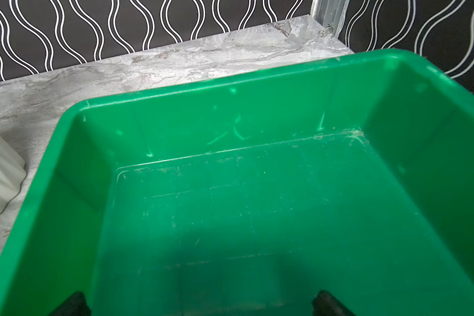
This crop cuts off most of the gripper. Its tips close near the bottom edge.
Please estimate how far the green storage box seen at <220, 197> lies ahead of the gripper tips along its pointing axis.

8.8 cm

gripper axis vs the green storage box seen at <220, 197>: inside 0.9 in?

yes

